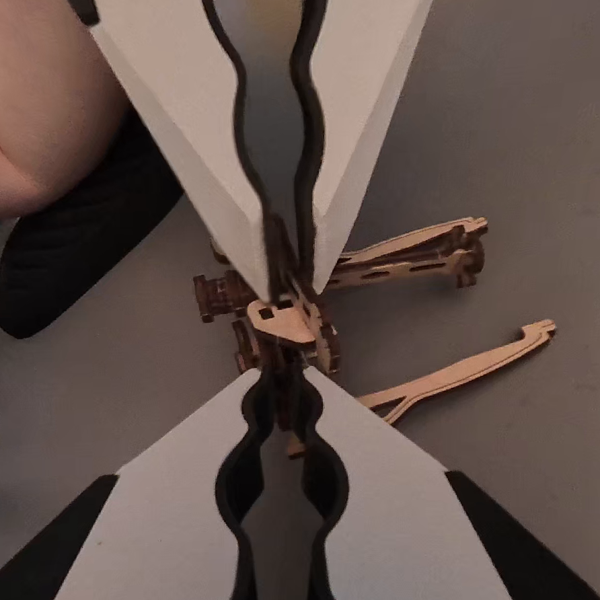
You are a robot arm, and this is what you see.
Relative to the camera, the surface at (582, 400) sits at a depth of 13 cm.
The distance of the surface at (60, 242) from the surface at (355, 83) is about 28 cm.
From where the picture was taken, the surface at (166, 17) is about 11 cm away.
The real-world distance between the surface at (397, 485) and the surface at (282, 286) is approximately 6 cm.
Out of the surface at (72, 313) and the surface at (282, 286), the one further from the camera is the surface at (72, 313).
